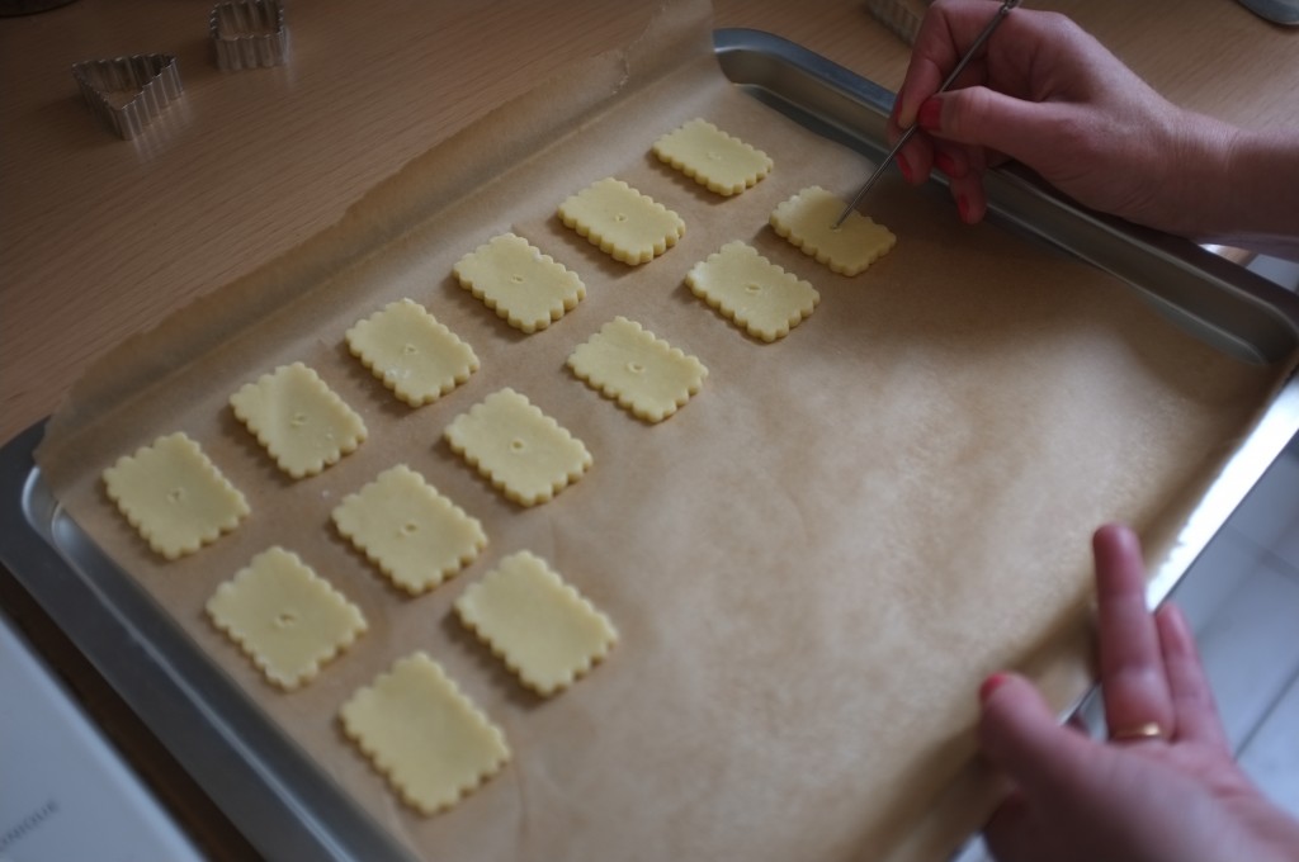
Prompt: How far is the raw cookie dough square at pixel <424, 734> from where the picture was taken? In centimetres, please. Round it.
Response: 52 centimetres

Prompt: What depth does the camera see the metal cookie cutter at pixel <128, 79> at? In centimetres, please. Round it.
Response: 70 centimetres

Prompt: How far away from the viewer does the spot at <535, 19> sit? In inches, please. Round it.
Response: 30 inches

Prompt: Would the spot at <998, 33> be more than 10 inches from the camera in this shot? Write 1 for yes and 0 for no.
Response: 1

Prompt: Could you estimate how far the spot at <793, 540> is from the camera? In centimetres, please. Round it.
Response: 57 centimetres

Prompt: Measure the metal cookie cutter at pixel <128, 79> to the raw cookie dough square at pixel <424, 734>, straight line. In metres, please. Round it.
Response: 0.35 metres

